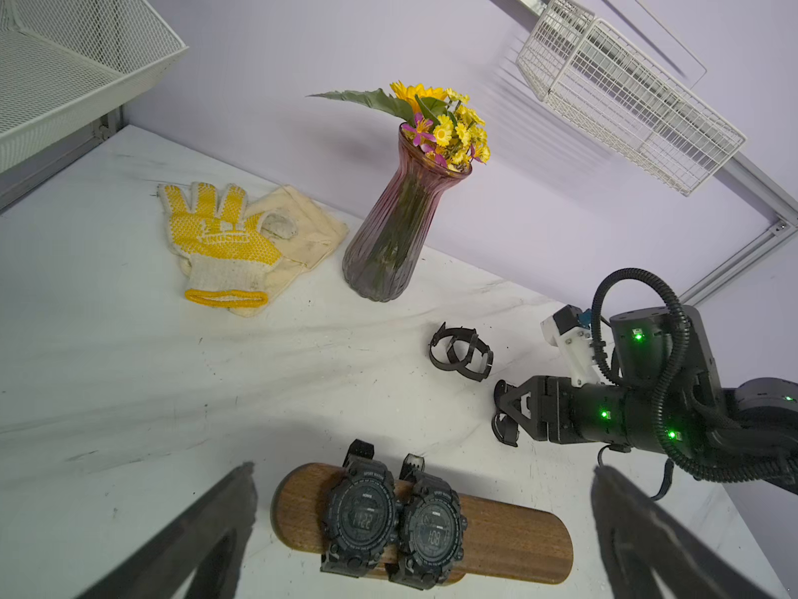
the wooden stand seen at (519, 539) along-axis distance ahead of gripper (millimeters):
103
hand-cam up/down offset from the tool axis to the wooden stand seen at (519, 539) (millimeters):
210 down
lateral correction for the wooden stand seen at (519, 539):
right
